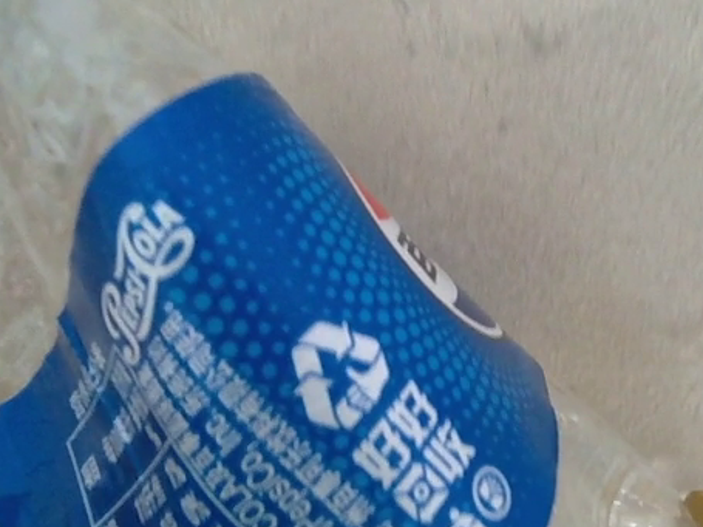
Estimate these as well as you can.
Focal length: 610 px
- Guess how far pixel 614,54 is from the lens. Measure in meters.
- Roughly 0.082 m from the viewpoint.
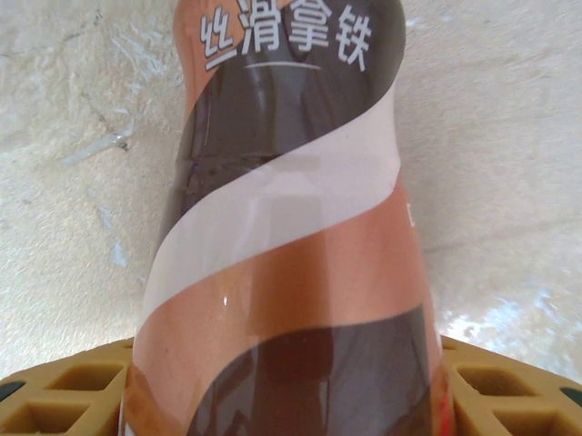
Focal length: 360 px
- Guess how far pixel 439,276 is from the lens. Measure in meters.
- Roughly 0.104 m from the viewpoint.
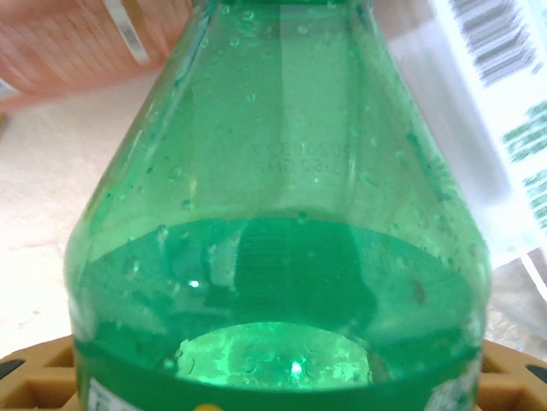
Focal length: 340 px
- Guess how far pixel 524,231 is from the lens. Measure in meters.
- Roughly 0.085 m from the viewpoint.
